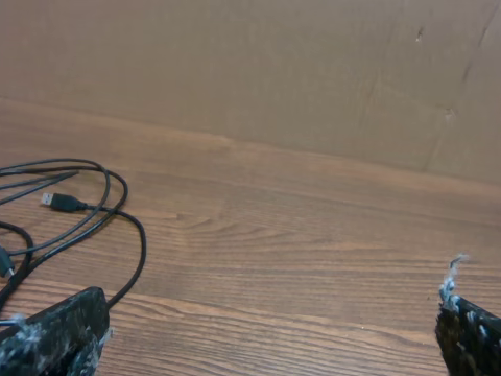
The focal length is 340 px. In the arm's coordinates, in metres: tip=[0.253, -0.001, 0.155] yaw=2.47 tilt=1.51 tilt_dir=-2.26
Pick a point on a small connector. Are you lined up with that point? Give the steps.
Small connector: pixel (62, 203)
Going straight down, the gripper lands: below the image
Offset right in the image ≈ -0.206 m
Offset up in the image ≈ 0.241 m
Image right, in the arm's axes = (cos(yaw), sin(yaw)) = (cos(2.47), sin(2.47)) = (-0.783, 0.622)
Image up, in the arm's axes = (-sin(yaw), cos(yaw)) = (-0.622, -0.783)
Move = offset right × image right + offset up × image up = -0.206 × (-0.783, 0.622) + 0.241 × (-0.622, -0.783) = (0.011, -0.317) m
Goal = tip + move = (0.253, -0.001) + (0.011, -0.317) = (0.264, -0.318) m
Length of the move = √(0.011² + (-0.317)²) = 0.317 m
Lined up (within 0.02 m)? 0.317 ≥ 0.02, so no
